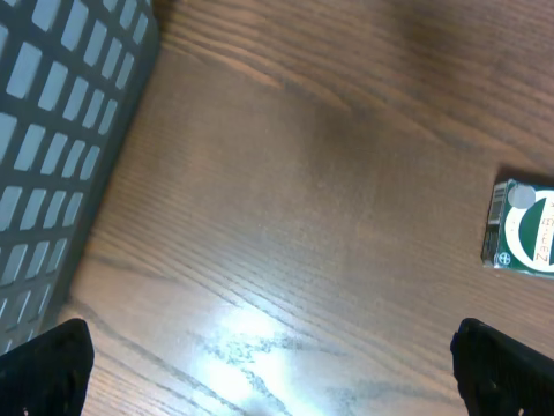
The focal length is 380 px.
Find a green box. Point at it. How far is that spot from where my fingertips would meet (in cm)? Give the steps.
Where the fingertips would meet: at (264, 342), depth ~ 9.5 cm
Green box: at (544, 218), depth ~ 25.7 cm
Ahead = object depth - fingertip depth = 25.7 - 9.5 = 16.2 cm
Right of the fingertips ~ 19.2 cm
Down from the fingertips ~ -2.7 cm
Total distance = sqrt(ahead**2 + right**2 + down**2) = sqrt(16.2**2 + 19.2**2 + (-2.7)**2) = 25.3 cm
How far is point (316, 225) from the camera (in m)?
0.302
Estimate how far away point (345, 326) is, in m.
0.295
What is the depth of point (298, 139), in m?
0.308
